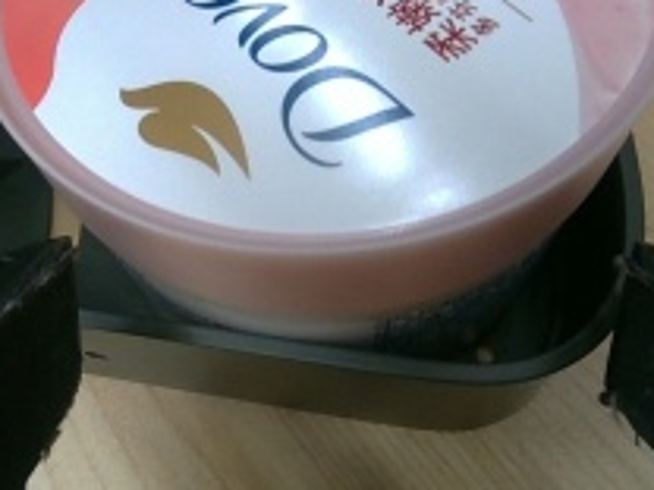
how far is pixel (67,117) from pixel (114,32) in real life
(Unit: m) Return JSON.

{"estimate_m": 0.014}

how far is pixel (221,127) from pixel (278,246) in real life
(Unit: m) Return JSON.

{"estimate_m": 0.017}

how far is pixel (375,183) from pixel (341,359) in real life
(Unit: m) Return JSON.

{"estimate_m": 0.025}

Is it pixel (221,127) or pixel (86,287) that's closer to the camera? Return JSON.

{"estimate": "pixel (221,127)"}

Compute the depth of pixel (278,246) in camera coordinates. (Unit: m) Return JSON.

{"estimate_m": 0.075}

Tell me the distance from the camera to pixel (67,117). (Unit: m) Return JSON.

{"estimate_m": 0.083}

